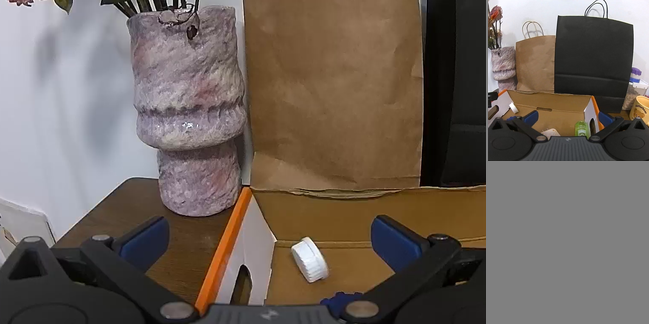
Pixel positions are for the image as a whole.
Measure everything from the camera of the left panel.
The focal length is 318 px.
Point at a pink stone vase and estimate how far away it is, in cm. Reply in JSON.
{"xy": [188, 111], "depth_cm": 32.0}
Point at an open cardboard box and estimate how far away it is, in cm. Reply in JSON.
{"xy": [400, 209], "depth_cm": 29.2}
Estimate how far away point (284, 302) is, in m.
0.246
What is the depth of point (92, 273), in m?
0.078
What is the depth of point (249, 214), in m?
0.275
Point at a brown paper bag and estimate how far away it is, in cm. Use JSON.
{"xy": [337, 86], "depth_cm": 34.0}
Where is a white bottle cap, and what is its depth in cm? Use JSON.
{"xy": [310, 259], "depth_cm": 26.5}
